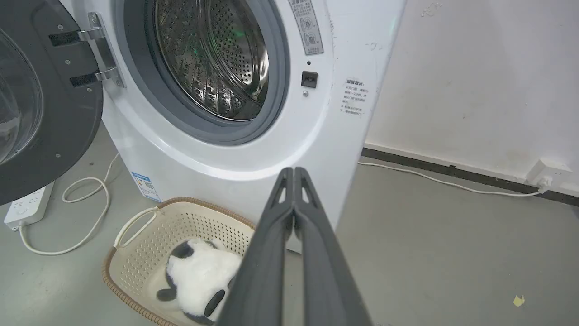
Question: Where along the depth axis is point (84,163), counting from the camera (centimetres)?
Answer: 87.0 cm

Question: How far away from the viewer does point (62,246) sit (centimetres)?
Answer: 59.8 cm

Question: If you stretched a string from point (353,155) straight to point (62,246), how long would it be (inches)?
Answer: 32.6 in

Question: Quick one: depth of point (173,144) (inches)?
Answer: 20.5 in

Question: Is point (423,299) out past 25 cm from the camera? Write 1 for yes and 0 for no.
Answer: 1

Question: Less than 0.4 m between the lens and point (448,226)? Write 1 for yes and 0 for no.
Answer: 0

